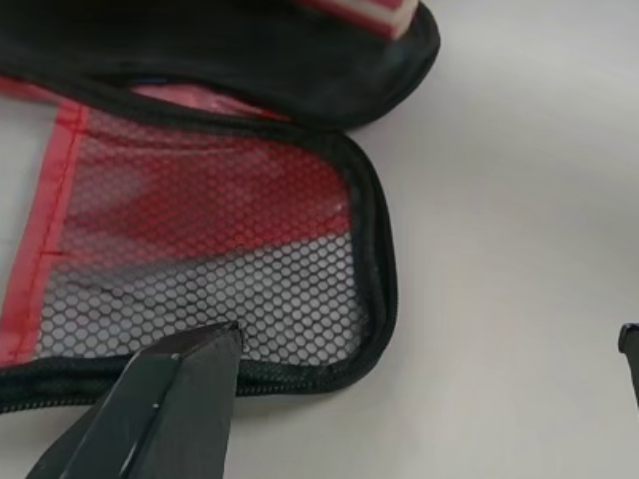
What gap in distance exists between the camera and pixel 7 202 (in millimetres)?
231

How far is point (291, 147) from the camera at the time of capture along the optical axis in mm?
244

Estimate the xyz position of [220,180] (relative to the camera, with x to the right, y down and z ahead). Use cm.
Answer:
(-3.5, -2.1, 23.3)

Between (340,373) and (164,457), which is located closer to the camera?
(164,457)

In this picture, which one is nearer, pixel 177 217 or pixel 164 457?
pixel 164 457

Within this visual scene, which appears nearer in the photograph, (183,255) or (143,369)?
(143,369)

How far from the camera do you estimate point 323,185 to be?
0.774 feet

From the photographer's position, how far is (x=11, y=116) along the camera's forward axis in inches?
10.03

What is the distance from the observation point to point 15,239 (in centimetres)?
22.2

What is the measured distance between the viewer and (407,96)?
0.842 ft

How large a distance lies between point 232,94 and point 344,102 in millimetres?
43

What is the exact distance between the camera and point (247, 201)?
0.751 feet

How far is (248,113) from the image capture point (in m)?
0.25

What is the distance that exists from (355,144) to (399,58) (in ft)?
0.18

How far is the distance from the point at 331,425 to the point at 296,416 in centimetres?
1.1

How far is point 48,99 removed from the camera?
25.4cm

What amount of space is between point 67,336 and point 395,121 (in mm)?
146

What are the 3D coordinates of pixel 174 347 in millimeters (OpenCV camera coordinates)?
(-19, 14, 83)

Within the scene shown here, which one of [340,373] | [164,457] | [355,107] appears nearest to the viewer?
[164,457]

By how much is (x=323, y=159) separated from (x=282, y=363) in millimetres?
88

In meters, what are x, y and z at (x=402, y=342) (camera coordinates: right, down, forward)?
(0.027, 0.033, 0.197)

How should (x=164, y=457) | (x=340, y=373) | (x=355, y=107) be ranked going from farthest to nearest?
(x=355, y=107) → (x=340, y=373) → (x=164, y=457)

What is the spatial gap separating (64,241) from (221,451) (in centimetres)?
14.7
